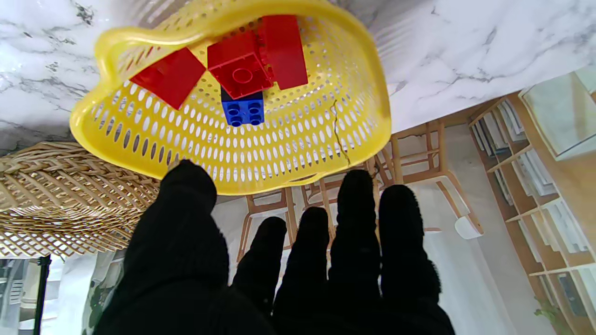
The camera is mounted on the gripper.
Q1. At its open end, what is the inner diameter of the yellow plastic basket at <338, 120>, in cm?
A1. 17 centimetres

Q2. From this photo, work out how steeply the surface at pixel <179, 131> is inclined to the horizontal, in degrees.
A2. 59°

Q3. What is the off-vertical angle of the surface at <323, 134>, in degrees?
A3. 17°

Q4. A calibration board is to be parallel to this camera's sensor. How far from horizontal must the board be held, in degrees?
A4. 68°

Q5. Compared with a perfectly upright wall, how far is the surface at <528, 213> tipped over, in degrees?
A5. 6°

